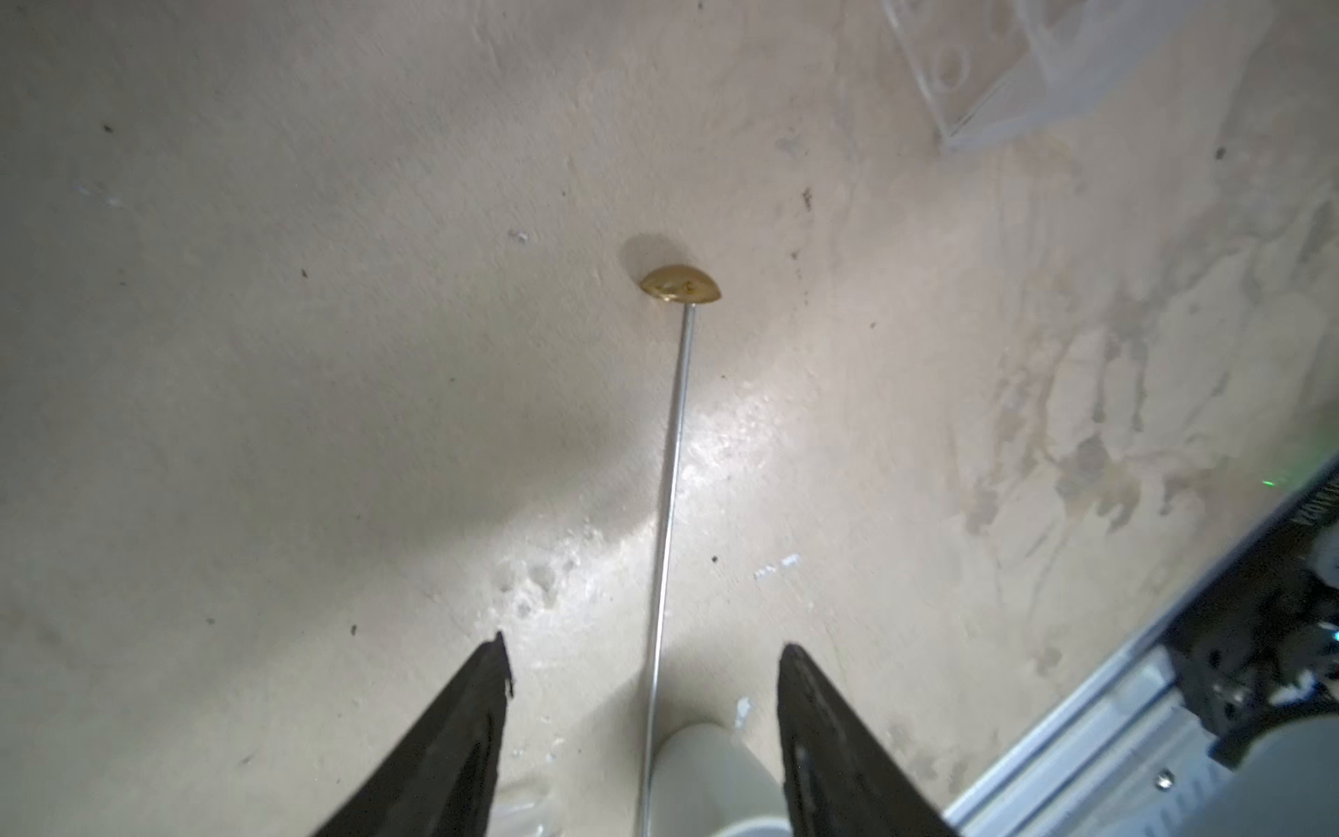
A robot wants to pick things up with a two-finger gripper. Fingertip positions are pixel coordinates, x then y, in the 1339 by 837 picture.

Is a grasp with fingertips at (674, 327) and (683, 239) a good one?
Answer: Yes

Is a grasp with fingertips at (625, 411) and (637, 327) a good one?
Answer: No

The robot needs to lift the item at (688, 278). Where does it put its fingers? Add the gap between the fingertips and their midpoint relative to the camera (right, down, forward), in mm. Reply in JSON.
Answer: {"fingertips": [[669, 345], [685, 219]], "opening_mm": 29, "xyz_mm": [9, -28, 119]}

